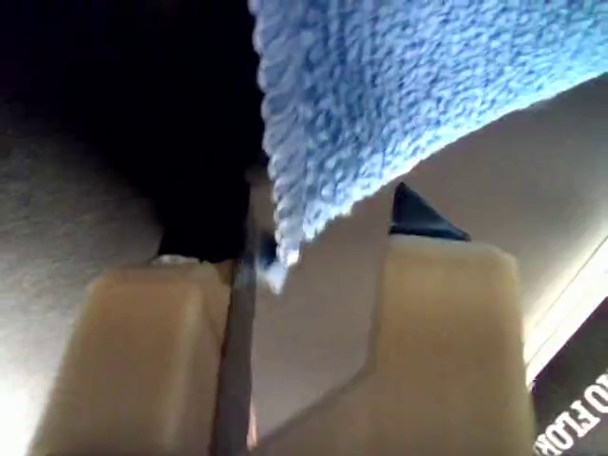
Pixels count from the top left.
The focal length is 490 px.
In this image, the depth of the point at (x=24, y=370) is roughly 0.16 meters.
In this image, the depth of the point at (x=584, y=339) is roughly 0.47 meters.
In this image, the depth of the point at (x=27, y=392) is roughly 0.16 meters.
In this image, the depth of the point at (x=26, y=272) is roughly 0.14 meters.
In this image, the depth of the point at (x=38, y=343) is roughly 0.15 meters.
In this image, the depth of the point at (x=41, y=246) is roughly 0.13 meters.
